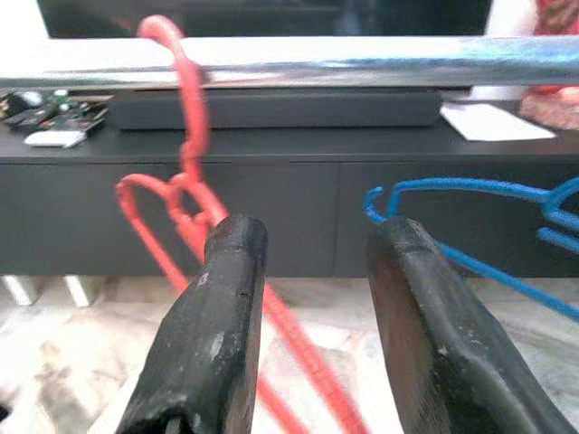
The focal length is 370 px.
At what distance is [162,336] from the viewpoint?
0.197 feet

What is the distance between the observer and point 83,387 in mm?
914

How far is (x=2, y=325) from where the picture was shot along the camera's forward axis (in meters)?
1.079

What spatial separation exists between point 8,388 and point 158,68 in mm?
1109

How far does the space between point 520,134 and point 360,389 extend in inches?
27.84

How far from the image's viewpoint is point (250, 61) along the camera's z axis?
0.539 ft

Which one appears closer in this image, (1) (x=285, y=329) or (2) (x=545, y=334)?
(1) (x=285, y=329)

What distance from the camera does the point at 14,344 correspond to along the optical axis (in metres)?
1.020

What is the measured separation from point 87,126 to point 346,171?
63.2 centimetres

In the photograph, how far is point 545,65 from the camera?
0.540 feet

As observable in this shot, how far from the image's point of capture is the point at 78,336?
1043 millimetres

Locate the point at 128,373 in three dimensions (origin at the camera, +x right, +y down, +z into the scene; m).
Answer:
(-0.425, 0.402, 0.943)

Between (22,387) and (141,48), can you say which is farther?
(22,387)

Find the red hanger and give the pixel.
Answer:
(185, 180)

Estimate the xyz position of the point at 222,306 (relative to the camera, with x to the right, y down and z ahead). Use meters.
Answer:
(-0.012, 0.015, 0.061)

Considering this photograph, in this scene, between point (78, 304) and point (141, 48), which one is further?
point (78, 304)

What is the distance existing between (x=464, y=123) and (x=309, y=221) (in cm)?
43.5

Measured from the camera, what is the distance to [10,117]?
0.958 meters
